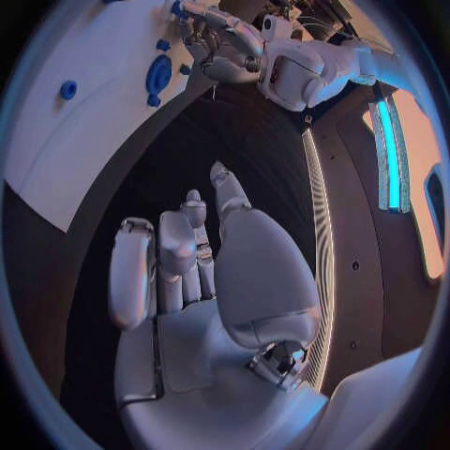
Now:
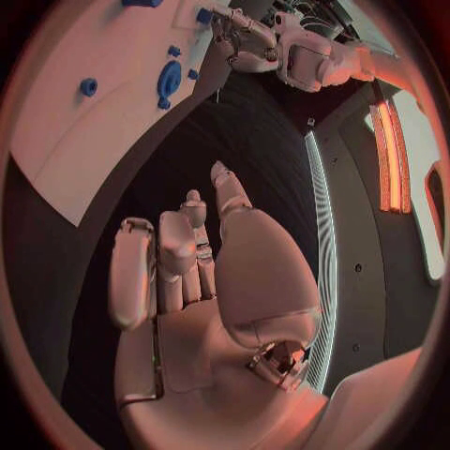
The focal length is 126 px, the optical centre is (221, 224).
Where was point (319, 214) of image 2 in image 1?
[316, 211]
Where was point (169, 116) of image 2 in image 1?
[160, 114]
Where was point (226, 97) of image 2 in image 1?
[221, 94]
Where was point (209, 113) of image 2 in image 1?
[205, 111]
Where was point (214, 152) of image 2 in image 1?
[212, 151]
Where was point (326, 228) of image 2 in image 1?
[323, 225]
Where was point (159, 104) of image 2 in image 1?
[149, 101]
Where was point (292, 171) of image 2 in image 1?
[290, 168]
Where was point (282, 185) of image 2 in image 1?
[279, 182]
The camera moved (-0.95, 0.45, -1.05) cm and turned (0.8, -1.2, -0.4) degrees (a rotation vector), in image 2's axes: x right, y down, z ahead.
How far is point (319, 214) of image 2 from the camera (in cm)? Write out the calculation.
Same point in image 1: (316, 211)
Lens distortion: too large to triangulate
Estimated depth: about 147.6 cm
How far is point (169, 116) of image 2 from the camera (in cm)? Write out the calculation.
Same point in image 1: (160, 114)
Lens distortion: too large to triangulate
Estimated depth: about 28.4 cm
